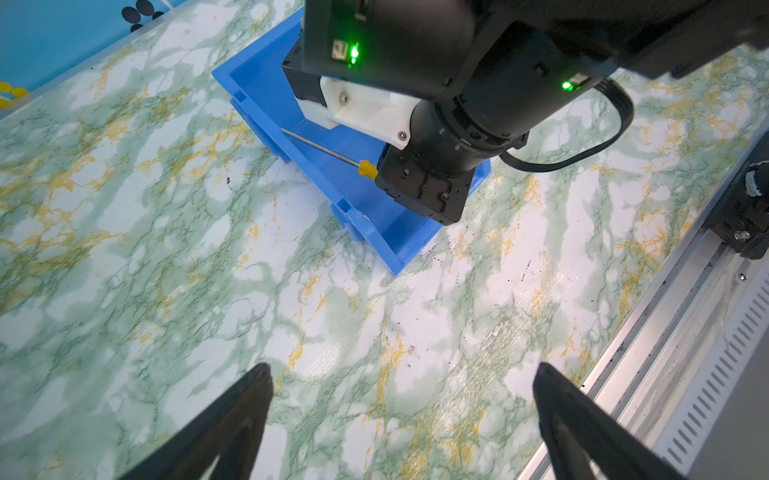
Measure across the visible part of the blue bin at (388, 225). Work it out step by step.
Physical size ≈ 24.6 cm
Opposite edges: (256, 40), (405, 264)
Size in the image = √((405 − 256)² + (264 − 40)²) = 269 px
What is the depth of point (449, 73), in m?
0.10
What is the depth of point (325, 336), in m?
0.31
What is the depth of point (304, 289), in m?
0.32
